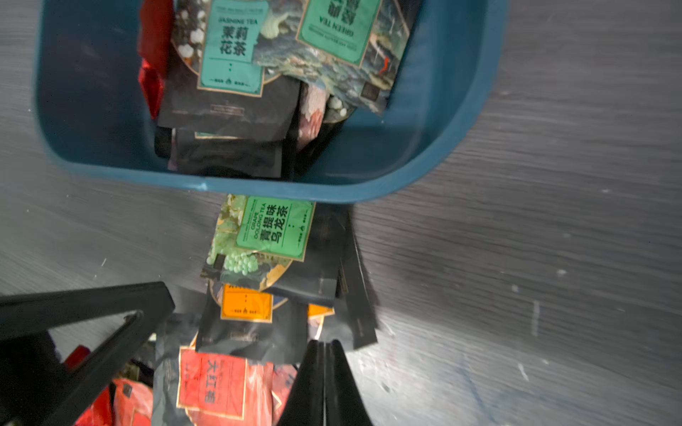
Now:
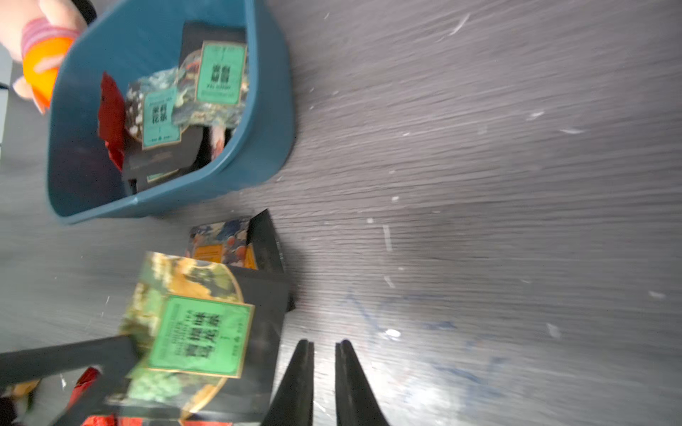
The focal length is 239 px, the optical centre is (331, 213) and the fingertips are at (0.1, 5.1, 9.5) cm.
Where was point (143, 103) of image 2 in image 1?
[208, 12]
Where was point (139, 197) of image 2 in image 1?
[208, 185]
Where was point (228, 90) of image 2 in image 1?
[350, 37]
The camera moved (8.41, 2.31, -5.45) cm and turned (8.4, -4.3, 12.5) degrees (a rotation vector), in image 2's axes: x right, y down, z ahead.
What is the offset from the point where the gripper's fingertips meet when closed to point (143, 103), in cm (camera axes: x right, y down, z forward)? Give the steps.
Same point in image 1: (208, 12)
Lens distortion: small
With the camera's turn undone = (208, 12) rotated by (-8.4, 4.3, -12.5) degrees = (208, 96)
Disparity in x = 208 - 143 = 65 px
Pixels from centre = 208 - 331 = -123 px
Depth = (focal length * move right - pixels from centre * move ahead) / disparity = (239 * 8.41 - (-123) * (-5.45)) / 65 = (2009.99 - 670.35) / 65 = 1339.64 / 65 = 20.6 cm
Right of the camera ~ -16.3 cm
Down from the camera ~ -8.9 cm
Offset = (right, down, depth) - fingertips = (-16.3, -8.9, 20.6) - (0.1, 5.1, 9.5) = (-16.4, -14.0, 11.1) cm
Between the fingers? no
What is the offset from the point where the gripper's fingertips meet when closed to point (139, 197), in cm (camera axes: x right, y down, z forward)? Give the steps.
Same point in image 1: (208, 185)
Lens distortion: small
With the camera's turn undone = (208, 185) rotated by (-8.4, 4.3, -12.5) degrees = (230, 245)
Disparity in x = 230 - 139 = 91 px
Pixels from centre = 230 - 331 = -101 px
Depth = (focal length * move right - pixels from centre * move ahead) / disparity = (239 * 8.41 - (-101) * (-5.45)) / 91 = (2009.99 - 550.45) / 91 = 1459.54 / 91 = 16.0 cm
Right of the camera = (x - centre x) * depth / focal length = (139 - 331) * 16.0 / 239 = -12.9 cm
Down from the camera = (y - centre y) * depth / focal length = (197 - 213) * 16.0 / 239 = -1.1 cm
Offset = (right, down, depth) - fingertips = (-12.9, -1.1, 16.0) - (0.1, 5.1, 9.5) = (-13.0, -6.2, 6.5) cm
Between the fingers? no
